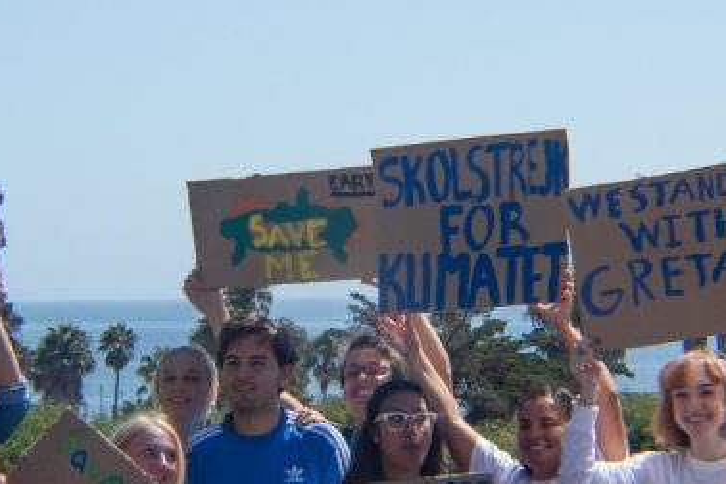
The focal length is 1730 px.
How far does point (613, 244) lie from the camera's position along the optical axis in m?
7.00

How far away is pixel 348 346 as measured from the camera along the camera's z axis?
7.04 metres

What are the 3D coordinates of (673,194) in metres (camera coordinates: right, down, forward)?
(1.25, -0.19, 6.94)

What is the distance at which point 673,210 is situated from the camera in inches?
273

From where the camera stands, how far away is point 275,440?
668cm

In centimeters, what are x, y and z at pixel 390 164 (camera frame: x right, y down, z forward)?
(12, -33, 739)

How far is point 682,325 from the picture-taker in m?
6.80

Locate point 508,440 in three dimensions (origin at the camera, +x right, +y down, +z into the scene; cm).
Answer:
(215, 295, 2565)

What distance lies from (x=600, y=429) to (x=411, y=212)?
1.35 m

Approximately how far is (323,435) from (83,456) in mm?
944

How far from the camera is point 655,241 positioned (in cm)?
692

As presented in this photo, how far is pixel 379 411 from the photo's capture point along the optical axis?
6.48 m

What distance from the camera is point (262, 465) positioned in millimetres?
6615

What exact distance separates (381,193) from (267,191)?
0.64 m

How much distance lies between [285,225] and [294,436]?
1.36 meters

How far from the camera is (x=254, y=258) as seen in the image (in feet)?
25.5

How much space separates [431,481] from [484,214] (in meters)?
1.42

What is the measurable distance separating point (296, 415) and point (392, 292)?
0.79 m
